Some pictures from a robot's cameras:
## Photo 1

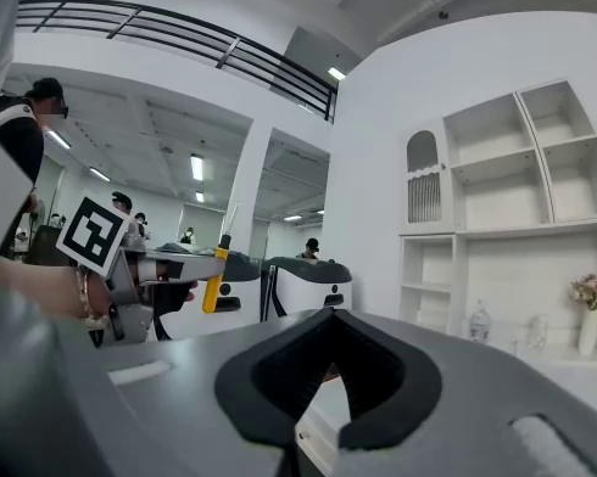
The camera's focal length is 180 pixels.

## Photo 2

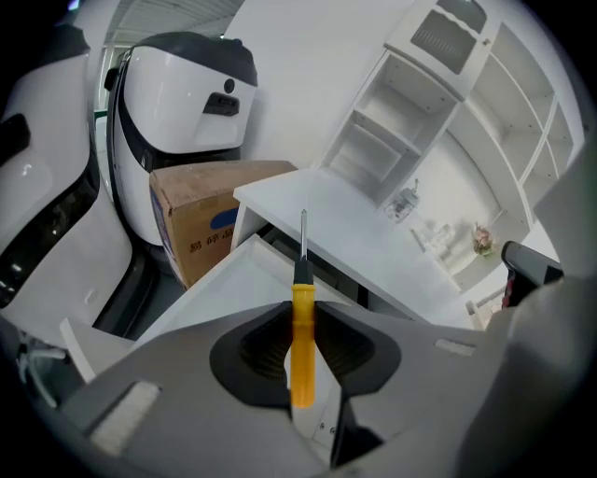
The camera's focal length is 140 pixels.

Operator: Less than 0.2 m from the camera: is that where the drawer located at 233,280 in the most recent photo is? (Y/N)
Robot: N
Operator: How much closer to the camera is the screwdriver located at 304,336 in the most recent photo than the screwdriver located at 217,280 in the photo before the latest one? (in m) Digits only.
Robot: 0.17
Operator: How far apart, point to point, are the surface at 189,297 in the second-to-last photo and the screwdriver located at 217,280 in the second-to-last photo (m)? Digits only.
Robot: 0.06
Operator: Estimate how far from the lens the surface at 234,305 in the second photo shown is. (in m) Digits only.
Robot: 0.27
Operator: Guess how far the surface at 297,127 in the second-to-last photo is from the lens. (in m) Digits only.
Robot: 1.79
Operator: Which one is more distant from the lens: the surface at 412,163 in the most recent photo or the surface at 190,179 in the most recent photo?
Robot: surface at 412,163 in the most recent photo
